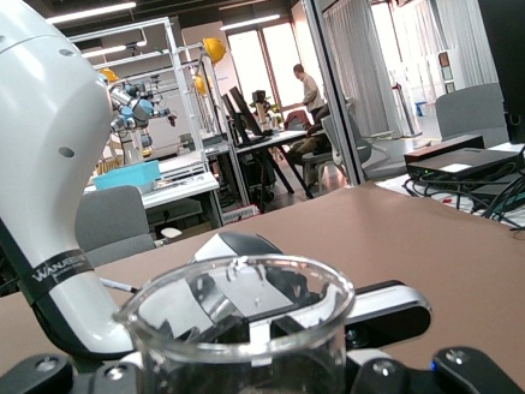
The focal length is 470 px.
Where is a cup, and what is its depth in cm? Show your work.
Position in the image: (207, 386)
Endpoints: (137, 347), (345, 347)
Size in pixels = 345 - 137 = 208 px
Real size ≈ 4.8 cm
Depth = focal length × real size / size in pixels = 470 × 4.8 / 208 = 10.8 cm
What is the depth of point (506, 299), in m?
0.564
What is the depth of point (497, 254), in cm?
69.3
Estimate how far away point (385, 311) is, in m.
0.204
